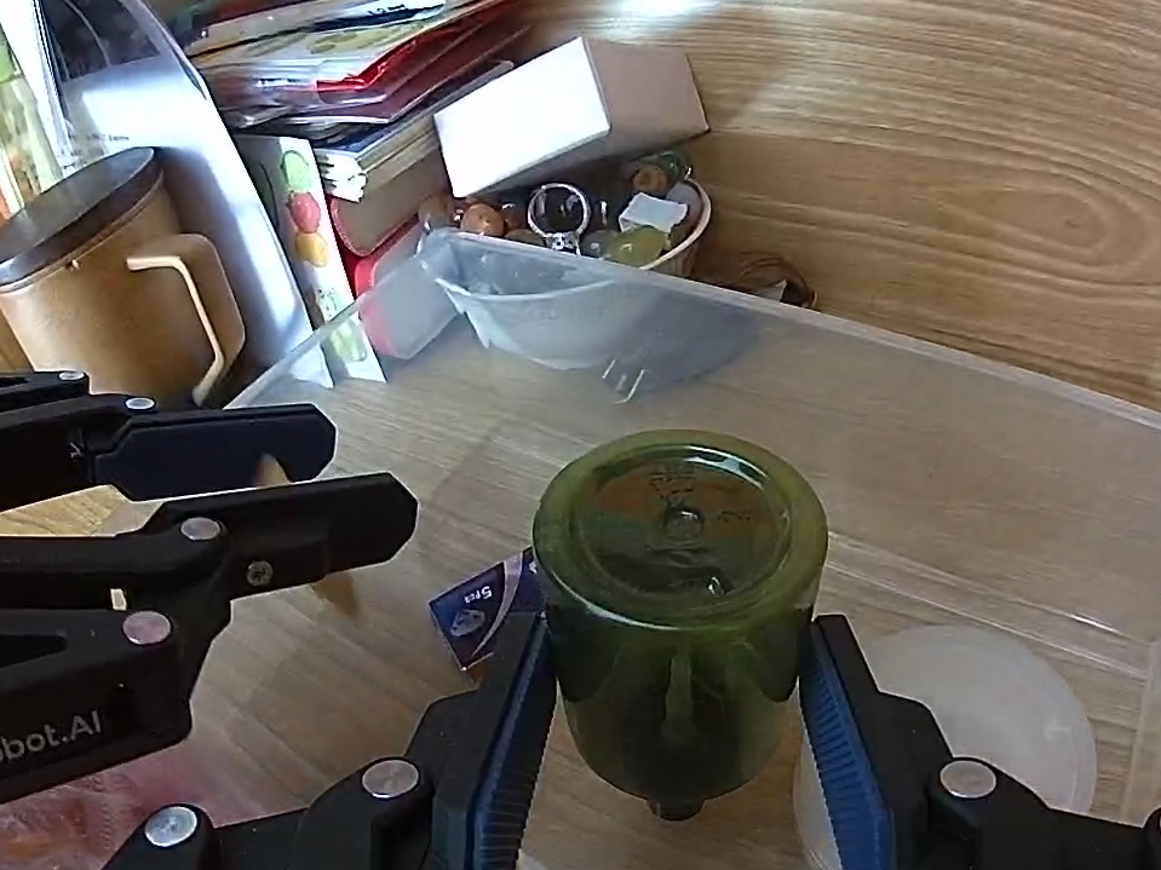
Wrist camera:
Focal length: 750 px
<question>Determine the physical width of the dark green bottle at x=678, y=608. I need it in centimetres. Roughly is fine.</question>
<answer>4 cm</answer>
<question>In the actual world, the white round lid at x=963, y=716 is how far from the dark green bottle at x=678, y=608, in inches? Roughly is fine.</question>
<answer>3 in</answer>
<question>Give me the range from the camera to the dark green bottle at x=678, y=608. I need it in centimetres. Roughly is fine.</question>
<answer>9 cm</answer>
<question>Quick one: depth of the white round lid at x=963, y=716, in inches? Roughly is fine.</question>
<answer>6 in</answer>
